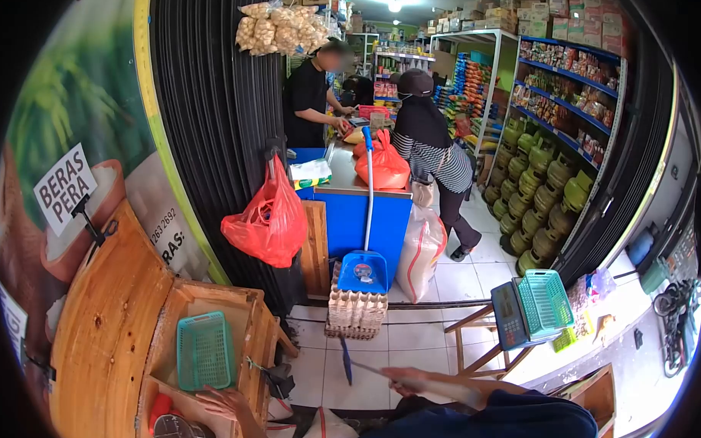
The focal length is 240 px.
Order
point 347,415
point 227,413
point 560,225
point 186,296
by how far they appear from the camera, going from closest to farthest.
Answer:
point 227,413 → point 186,296 → point 347,415 → point 560,225

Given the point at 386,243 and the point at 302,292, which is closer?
the point at 386,243

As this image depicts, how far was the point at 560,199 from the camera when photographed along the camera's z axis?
1270mm

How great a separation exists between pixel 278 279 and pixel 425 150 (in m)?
1.08

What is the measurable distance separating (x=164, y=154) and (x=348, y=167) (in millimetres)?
908

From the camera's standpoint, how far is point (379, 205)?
43.53 inches

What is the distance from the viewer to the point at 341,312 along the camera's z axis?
1166 mm

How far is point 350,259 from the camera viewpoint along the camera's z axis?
1286 mm

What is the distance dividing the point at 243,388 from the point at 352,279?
794 mm

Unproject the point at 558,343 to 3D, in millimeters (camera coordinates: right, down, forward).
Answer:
(1534, 898, 1023)

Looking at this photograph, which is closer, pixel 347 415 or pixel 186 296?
pixel 186 296

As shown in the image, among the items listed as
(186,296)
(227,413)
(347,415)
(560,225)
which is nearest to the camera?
(227,413)

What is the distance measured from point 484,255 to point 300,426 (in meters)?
1.96

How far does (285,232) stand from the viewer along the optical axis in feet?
2.85

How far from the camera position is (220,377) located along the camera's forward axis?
63.7 centimetres

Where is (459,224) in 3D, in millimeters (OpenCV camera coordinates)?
(833, 35, 1663)

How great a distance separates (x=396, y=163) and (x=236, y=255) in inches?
35.59

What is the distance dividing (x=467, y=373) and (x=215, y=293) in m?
1.31

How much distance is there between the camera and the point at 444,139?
1.20 meters

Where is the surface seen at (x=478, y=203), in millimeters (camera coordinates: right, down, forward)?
(1488, -195, 2444)

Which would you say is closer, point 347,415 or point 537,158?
point 347,415

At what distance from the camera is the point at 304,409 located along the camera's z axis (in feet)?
3.32

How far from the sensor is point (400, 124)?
1193 mm
